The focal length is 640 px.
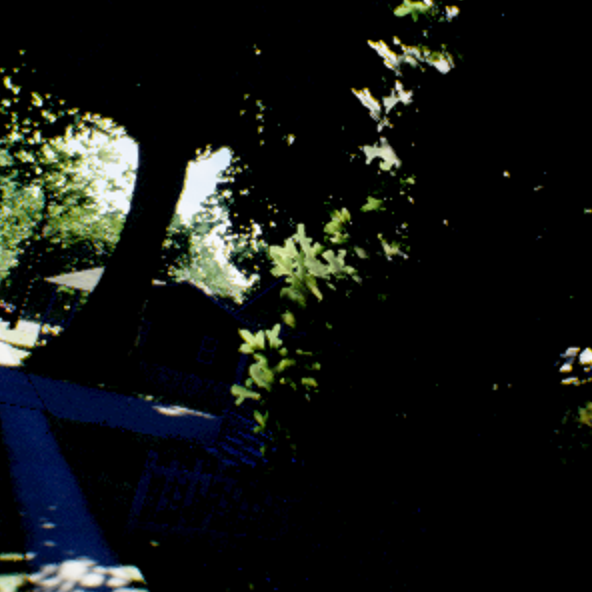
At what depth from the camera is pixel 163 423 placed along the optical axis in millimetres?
24479

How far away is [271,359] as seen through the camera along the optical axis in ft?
28.0

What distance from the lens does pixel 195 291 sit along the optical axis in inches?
1707

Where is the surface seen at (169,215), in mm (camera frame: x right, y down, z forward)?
(-6590, -4665, 34889)

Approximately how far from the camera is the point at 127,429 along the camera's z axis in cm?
2093

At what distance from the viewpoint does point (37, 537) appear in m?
9.25

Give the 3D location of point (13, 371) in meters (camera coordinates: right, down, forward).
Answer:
(-11.35, 2.74, 28.11)

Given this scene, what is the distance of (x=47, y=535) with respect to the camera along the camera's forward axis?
942 cm

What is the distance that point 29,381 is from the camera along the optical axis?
26270mm

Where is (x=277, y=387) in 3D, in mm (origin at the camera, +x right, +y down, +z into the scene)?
(-185, 1096, 8583)

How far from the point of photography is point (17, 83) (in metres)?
28.0

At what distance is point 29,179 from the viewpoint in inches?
2238
